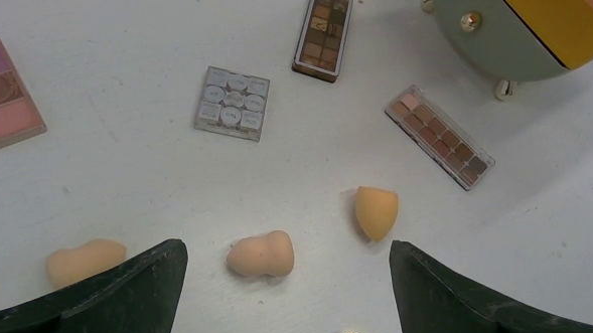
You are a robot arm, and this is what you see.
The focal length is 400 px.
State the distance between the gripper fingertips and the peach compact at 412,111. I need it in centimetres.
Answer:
35.0 cm
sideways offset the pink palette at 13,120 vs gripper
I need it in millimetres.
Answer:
248 mm left
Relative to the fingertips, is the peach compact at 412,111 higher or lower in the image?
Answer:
Higher
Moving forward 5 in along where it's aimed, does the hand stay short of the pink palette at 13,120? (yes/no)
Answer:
Yes
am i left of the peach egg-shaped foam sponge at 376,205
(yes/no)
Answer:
Yes
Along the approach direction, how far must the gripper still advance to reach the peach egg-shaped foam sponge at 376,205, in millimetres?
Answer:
145 mm
